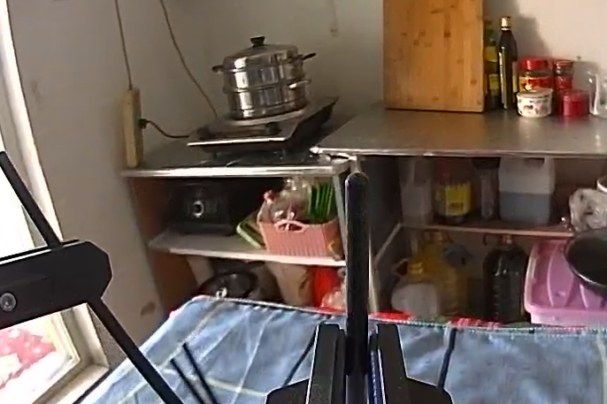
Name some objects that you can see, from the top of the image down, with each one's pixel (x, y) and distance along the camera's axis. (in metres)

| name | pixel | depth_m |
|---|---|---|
| dark glass bottle | [507, 50] | 1.464 |
| red lidded jar | [534, 72] | 1.438 |
| red lidded jar | [572, 102] | 1.381 |
| clear plastic container | [415, 173] | 1.601 |
| clear plastic container | [526, 185] | 1.497 |
| pink plastic basket | [296, 239] | 1.441 |

